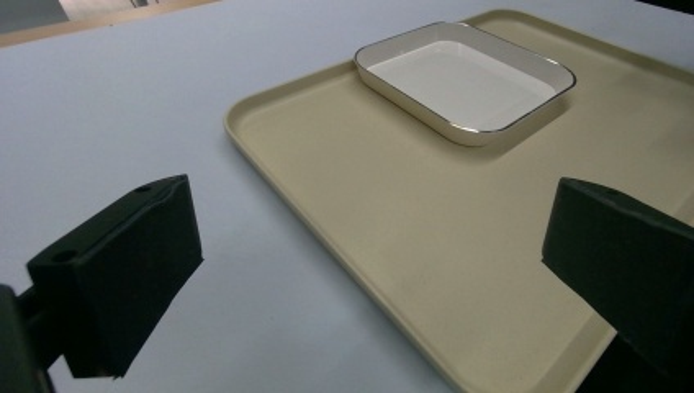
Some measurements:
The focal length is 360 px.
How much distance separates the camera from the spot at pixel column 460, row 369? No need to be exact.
about 16 cm

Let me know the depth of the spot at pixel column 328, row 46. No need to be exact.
about 37 cm

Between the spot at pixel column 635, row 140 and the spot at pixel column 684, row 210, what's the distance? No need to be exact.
about 7 cm

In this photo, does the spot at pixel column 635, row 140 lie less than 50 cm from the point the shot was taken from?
yes

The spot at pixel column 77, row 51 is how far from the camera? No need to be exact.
about 34 cm

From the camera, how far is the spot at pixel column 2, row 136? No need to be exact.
about 25 cm

